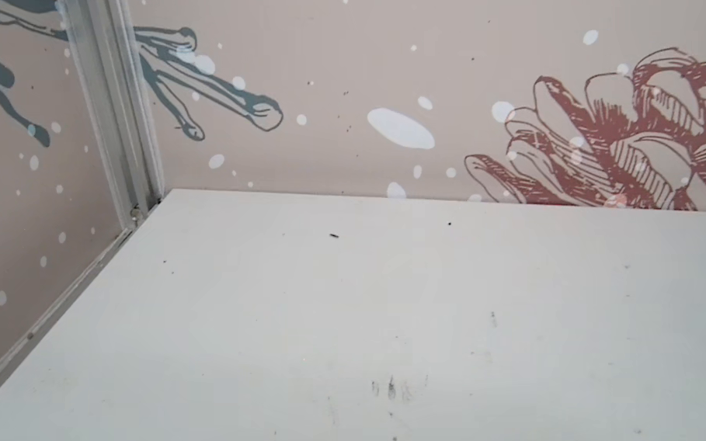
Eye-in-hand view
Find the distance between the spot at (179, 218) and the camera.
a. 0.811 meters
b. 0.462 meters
b. 0.462 meters

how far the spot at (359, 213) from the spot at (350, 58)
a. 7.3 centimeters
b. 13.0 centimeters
b. 13.0 centimeters

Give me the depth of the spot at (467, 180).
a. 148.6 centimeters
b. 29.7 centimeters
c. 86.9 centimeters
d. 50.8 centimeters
d. 50.8 centimeters

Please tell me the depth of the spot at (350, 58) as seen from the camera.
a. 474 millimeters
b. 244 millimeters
a. 474 millimeters

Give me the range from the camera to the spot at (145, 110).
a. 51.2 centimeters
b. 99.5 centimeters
a. 51.2 centimeters

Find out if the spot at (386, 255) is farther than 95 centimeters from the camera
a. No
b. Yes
a. No

